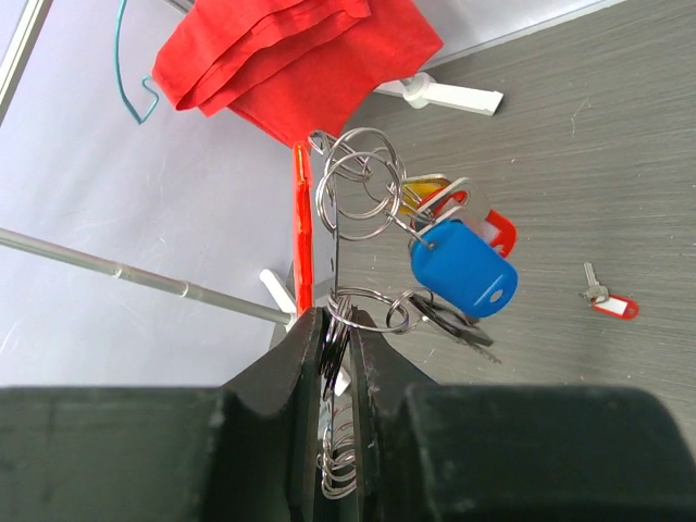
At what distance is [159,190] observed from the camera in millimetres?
794

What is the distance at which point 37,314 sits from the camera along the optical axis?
687mm

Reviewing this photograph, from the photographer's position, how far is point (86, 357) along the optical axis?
73.6 centimetres

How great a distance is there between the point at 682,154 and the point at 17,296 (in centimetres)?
92.1

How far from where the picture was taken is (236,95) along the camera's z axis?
61.8 centimetres

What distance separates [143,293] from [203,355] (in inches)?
7.08

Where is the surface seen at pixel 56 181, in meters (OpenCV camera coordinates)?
(-0.466, -0.138, 0.689)

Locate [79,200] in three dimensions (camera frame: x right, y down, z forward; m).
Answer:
(-0.441, -0.110, 0.712)

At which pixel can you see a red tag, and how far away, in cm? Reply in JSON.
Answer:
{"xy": [608, 303], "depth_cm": 46.5}

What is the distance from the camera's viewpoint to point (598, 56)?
1.814 feet

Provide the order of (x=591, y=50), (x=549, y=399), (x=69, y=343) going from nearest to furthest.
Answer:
(x=549, y=399) < (x=591, y=50) < (x=69, y=343)

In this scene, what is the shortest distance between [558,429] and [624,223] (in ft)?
1.78

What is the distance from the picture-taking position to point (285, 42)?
1.909 feet

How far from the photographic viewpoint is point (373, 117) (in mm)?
860

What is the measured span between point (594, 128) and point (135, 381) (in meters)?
0.84

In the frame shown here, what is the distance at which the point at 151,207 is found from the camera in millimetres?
788

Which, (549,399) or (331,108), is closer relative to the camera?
(549,399)

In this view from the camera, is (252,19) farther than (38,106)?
No
